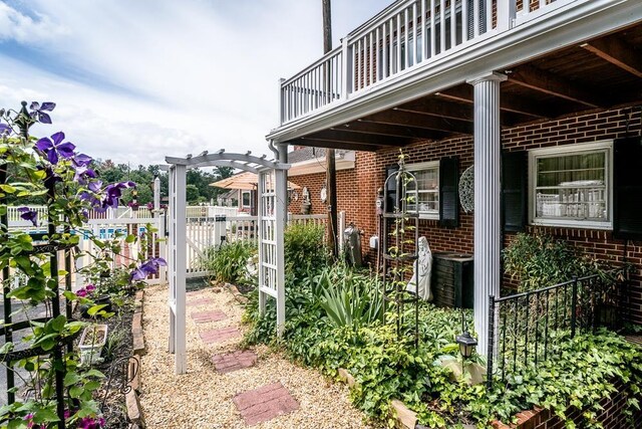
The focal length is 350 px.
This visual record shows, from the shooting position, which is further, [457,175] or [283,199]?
[457,175]

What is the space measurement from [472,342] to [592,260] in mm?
2834

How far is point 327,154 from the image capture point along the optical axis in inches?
305

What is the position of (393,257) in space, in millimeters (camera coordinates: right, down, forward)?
(688, 408, 3305)

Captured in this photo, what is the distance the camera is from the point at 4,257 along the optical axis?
113cm

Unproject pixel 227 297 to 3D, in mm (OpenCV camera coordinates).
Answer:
(-1774, 1575, 6609)

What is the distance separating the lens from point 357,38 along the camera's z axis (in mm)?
4855

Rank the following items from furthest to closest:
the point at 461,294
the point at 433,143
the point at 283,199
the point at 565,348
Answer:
the point at 433,143, the point at 461,294, the point at 283,199, the point at 565,348

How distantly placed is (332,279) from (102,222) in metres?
4.57

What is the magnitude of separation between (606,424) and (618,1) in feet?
11.8

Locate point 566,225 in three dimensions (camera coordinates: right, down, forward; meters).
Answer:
(3.40, 0.15, 4.85)

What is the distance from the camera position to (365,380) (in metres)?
3.06

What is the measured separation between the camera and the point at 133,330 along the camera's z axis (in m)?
4.72

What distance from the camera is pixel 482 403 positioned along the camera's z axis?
2670mm

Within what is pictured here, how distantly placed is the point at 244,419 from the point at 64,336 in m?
2.12

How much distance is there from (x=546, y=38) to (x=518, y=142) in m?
2.84

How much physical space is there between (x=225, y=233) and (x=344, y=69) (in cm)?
486

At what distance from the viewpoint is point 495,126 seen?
3277 millimetres

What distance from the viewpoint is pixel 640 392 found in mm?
3434

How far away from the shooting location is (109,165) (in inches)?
87.0

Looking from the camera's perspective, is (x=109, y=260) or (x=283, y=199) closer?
(x=109, y=260)

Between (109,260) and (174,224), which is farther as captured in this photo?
(174,224)

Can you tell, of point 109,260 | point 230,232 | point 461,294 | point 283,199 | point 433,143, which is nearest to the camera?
point 109,260
